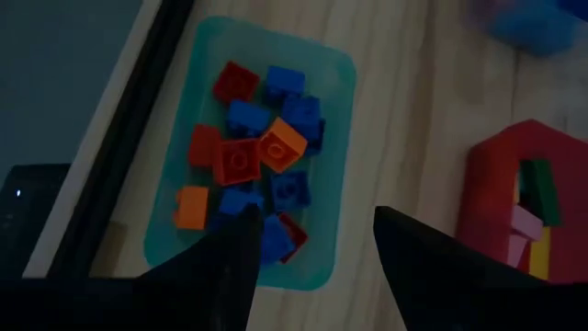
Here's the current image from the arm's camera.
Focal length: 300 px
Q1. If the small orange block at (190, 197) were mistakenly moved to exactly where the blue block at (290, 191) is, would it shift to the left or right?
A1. right

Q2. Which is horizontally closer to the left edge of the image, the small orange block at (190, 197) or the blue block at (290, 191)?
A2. the small orange block

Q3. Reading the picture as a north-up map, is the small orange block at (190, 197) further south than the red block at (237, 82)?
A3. yes

